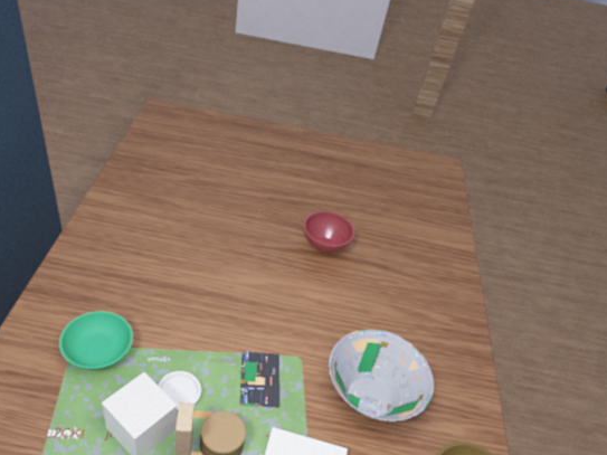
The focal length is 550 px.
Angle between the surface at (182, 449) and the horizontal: 90 degrees
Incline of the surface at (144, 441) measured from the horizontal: 90 degrees
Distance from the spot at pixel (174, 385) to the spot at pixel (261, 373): 12 centimetres
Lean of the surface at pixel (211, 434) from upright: 90 degrees
